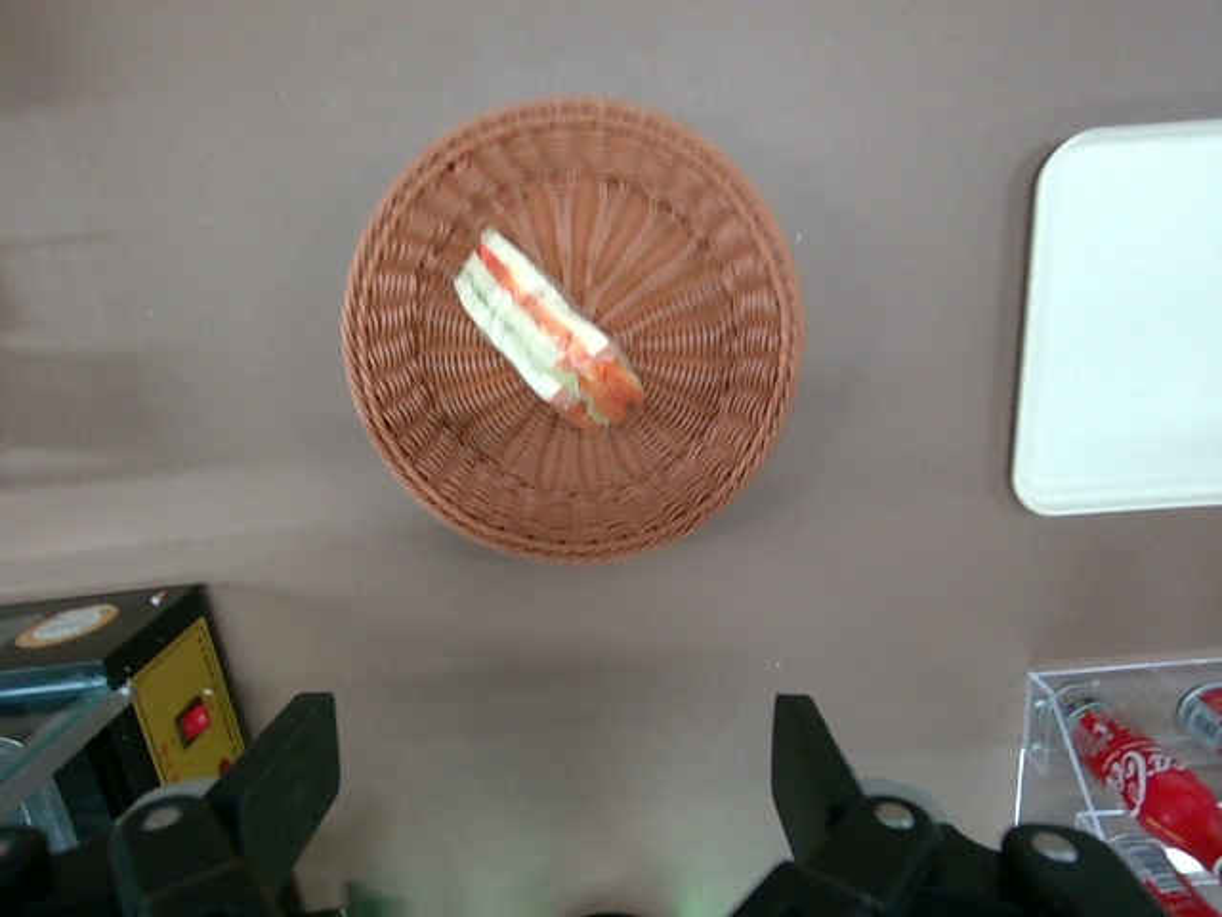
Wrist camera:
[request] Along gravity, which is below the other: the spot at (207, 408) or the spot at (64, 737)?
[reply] spot at (207, 408)
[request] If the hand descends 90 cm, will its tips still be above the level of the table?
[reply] no
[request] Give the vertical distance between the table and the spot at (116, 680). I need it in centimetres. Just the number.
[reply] 11.7
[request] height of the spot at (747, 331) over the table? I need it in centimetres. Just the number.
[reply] 2.5
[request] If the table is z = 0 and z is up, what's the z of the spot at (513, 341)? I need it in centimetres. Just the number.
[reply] 10.1
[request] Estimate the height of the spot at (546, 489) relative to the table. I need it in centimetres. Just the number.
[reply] 1.7
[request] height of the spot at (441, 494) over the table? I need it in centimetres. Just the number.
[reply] 5.4
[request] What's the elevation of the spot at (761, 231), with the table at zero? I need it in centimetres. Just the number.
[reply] 5.3
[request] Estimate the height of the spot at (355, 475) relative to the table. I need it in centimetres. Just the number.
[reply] 0.0
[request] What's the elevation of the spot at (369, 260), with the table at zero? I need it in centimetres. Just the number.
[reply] 5.5
